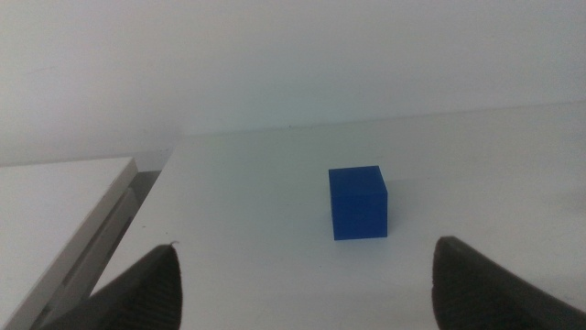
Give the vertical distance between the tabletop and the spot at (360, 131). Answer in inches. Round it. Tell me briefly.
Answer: Its height is 0 inches.
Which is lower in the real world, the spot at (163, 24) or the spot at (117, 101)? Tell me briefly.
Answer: It's the spot at (117, 101).
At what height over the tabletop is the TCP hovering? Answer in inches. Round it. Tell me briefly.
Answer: I'd estimate 7 inches.
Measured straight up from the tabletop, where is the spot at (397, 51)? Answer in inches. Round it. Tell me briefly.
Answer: Its height is 4 inches.
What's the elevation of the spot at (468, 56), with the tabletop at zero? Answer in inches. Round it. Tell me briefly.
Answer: Its height is 3 inches.
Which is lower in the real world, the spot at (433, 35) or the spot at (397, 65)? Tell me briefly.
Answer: The spot at (397, 65) is lower.
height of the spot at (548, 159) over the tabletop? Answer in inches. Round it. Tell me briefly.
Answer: Its height is 0 inches.
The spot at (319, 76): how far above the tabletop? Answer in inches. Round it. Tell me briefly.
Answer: Its height is 3 inches.
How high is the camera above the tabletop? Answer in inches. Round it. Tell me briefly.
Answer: The camera is at 10 inches.
